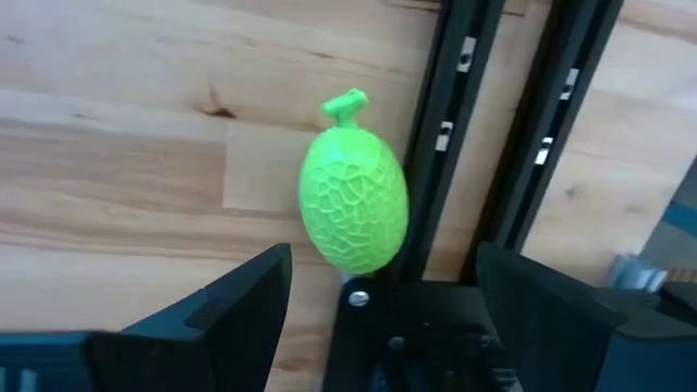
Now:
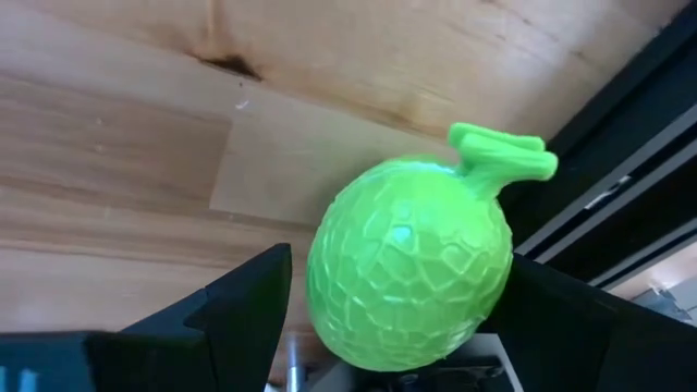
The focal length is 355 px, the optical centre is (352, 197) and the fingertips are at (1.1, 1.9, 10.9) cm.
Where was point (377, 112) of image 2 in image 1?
[298, 125]
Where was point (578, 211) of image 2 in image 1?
[434, 154]
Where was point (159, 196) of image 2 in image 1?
[193, 202]
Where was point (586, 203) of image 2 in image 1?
[434, 146]
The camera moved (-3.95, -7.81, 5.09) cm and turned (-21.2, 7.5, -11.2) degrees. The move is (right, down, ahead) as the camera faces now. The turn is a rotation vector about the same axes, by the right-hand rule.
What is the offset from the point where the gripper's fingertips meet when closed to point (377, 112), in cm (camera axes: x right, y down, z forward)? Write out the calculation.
In image 1: (298, 125)
Lens distortion: small
Without the rotation = (298, 125) rotated by (21.2, -7.5, 11.2) degrees = (268, -52)
Parallax in y = -52 - 112 = -164 px
Pixels from centre = -52 - 197 = -249 px
Depth = (focal length × move down - pixels from centre × move ahead) / parallax = (355 × (-7.81) - (-249) × 5.09) / (-164) = (-2772.55 - (-1267.41)) / (-164) = -1505.14 / (-164) = 9.2 cm
Right of the camera = (x - centre x) × depth / focal length = (377 - 352) × 9.2 / 355 = 0.6 cm
Down from the camera = (y - centre y) × depth / focal length = (112 - 197) × 9.2 / 355 = -2.2 cm
Offset = (right, down, depth) - fingertips = (0.6, -2.2, 9.2) - (1.1, 1.9, 10.9) = (-0.5, -4.1, -1.7) cm
Would closing now pinch that exact spot? no
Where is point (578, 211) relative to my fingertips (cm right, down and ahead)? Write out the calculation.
In image 1: (434, 154)
Lens distortion: small
Without the rotation = (434, 154) rotated by (21.2, -7.5, 11.2) degrees = (414, 26)
Parallax in y = 26 - 211 = -185 px
Pixels from centre = 26 - 197 = -171 px
Depth = (focal length × move down - pixels from centre × move ahead) / parallax = (355 × (-7.81) - (-171) × 5.09) / (-185) = (-2772.55 - (-870.39)) / (-185) = -1902.16 / (-185) = 10.3 cm
Right of the camera = (x - centre x) × depth / focal length = (578 - 352) × 10.3 / 355 = 6.6 cm
Down from the camera = (y - centre y) × depth / focal length = (211 - 197) × 10.3 / 355 = 0.4 cm
Offset = (right, down, depth) - fingertips = (6.6, 0.4, 10.3) - (1.1, 1.9, 10.9) = (5.5, -1.5, -0.6) cm
Would closing now pinch that exact spot? no
